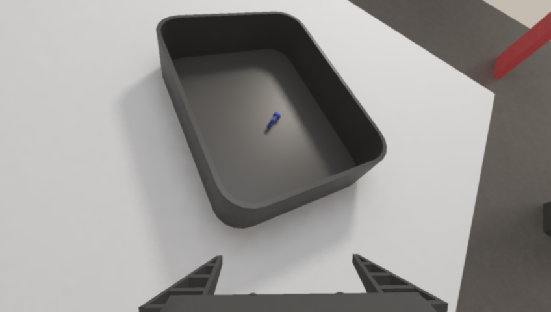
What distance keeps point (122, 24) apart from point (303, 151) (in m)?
0.348

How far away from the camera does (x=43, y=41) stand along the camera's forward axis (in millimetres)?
365

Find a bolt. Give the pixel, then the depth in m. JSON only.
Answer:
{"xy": [273, 119], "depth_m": 0.385}

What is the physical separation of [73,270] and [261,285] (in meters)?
0.180

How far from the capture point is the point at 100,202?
0.282 meters

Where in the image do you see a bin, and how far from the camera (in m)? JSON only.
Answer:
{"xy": [245, 98], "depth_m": 0.403}

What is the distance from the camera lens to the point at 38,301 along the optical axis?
0.230 meters

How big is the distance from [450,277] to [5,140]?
551mm

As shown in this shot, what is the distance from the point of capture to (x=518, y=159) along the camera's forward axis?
1999 mm

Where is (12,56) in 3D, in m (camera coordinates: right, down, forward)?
(-0.339, -0.128, 0.341)

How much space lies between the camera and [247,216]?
0.877ft

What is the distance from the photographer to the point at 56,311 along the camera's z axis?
23.0cm

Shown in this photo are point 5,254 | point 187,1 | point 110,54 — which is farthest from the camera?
point 187,1

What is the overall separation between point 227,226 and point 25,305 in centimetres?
18.2

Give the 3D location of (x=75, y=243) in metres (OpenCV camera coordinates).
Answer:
(-0.195, 0.085, 0.258)

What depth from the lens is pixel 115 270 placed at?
25.6 cm

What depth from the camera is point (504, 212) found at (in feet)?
5.527

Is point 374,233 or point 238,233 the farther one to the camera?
point 374,233
